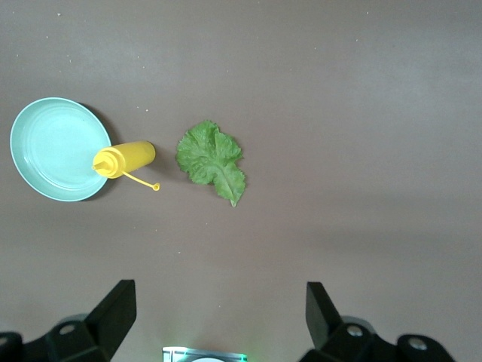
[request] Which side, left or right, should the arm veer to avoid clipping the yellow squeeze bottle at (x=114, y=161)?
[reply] right
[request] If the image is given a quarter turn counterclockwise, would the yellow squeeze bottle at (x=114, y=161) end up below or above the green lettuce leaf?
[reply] below
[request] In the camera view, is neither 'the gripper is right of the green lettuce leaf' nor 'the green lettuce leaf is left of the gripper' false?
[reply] yes
